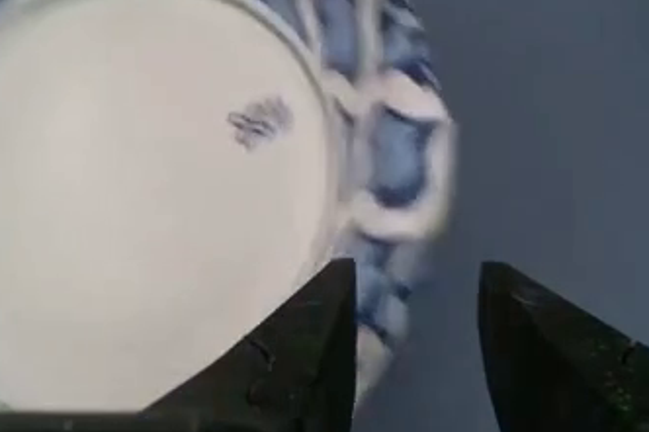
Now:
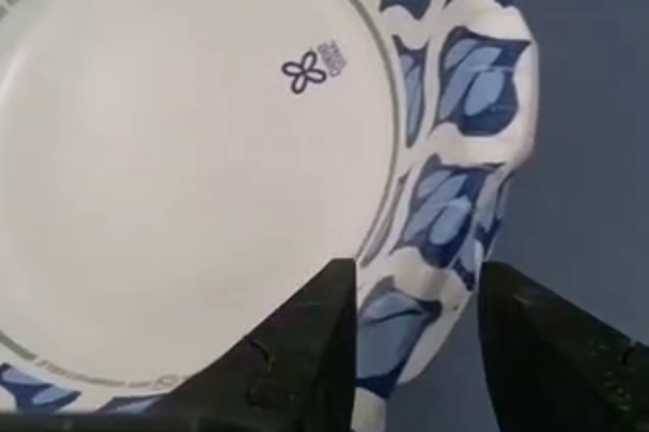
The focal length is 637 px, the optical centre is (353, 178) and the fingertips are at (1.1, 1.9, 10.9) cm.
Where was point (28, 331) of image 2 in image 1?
out of view
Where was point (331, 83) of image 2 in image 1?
[277, 136]
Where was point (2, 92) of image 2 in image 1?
out of view
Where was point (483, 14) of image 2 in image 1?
[402, 92]
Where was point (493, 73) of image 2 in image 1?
[407, 149]
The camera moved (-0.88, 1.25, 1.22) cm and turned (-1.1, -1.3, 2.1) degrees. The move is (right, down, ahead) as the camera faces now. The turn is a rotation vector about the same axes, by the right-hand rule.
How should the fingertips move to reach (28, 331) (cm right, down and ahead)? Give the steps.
Same point in image 1: out of view, so can't triangulate
Depth by eye: about 15.4 cm
Right of the camera = (x - centre x) * depth / focal length = (28 - 353) * 15.4 / 637 = -7.9 cm
Down from the camera = (y - centre y) * depth / focal length = (331 - 178) * 15.4 / 637 = 3.7 cm
From the fingertips = (right, down, depth) - fingertips = (-7.9, 3.7, 15.4) - (1.1, 1.9, 10.9) = (-9.0, 1.8, 4.5) cm
Between the fingers? no
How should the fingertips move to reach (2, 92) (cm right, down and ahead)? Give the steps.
Same point in image 1: out of view, so can't triangulate
Depth by eye: about 16.9 cm
Right of the camera = (x - centre x) * depth / focal length = (2 - 353) * 16.9 / 637 = -9.3 cm
Down from the camera = (y - centre y) * depth / focal length = (92 - 178) * 16.9 / 637 = -2.3 cm
From the fingertips = (right, down, depth) - fingertips = (-9.3, -2.3, 16.9) - (1.1, 1.9, 10.9) = (-10.4, -4.2, 6.0) cm
Between the fingers? no
